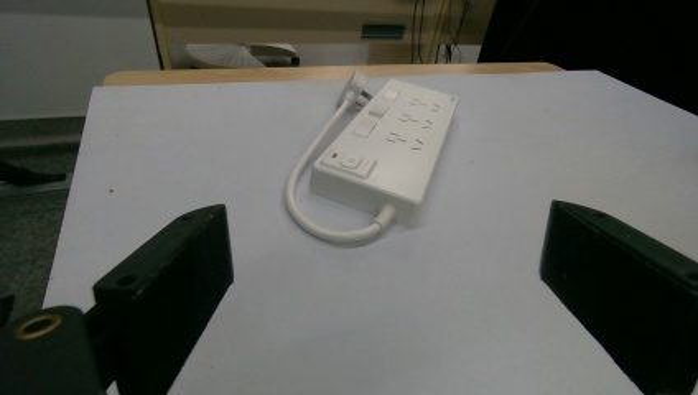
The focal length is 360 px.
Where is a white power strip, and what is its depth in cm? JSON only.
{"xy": [374, 167], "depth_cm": 27.8}
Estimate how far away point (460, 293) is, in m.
0.226
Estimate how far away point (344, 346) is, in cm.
18.8
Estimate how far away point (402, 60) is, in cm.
182.7
